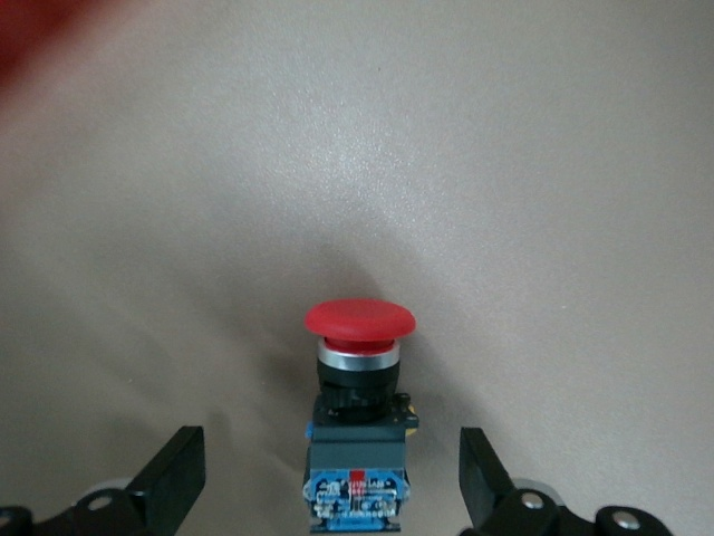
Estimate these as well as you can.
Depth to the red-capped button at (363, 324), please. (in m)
Roughly 0.140 metres from the viewpoint.

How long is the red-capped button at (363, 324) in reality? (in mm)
37 millimetres end to end.

